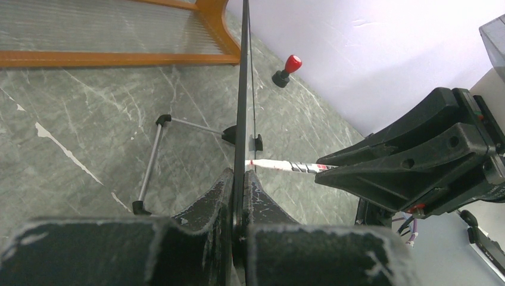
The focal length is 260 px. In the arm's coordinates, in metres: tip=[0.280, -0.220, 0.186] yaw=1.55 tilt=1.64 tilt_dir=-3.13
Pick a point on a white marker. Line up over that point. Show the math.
White marker: at (272, 164)
Spot straight below the gripper: (156, 265)
Error right in the image ≈ 0.059 m
Error up in the image ≈ 0.066 m
Image right, in the arm's axes = (cos(yaw), sin(yaw)) = (cos(1.55), sin(1.55)) = (0.021, 1.000)
Image up, in the arm's axes = (-sin(yaw), cos(yaw)) = (-1.000, 0.021)
Move = error right · image right + error up · image up = 0.059 · (0.021, 1.000) + 0.066 · (-1.000, 0.021) = (-0.065, 0.060) m
Target = tip + move = (0.280, -0.220) + (-0.065, 0.060) = (0.215, -0.160) m
Distance to move = √((-0.065)² + 0.060²) = 0.088 m
Lined up before the move (within 0.02 m)? 0.088 ≥ 0.02, so no
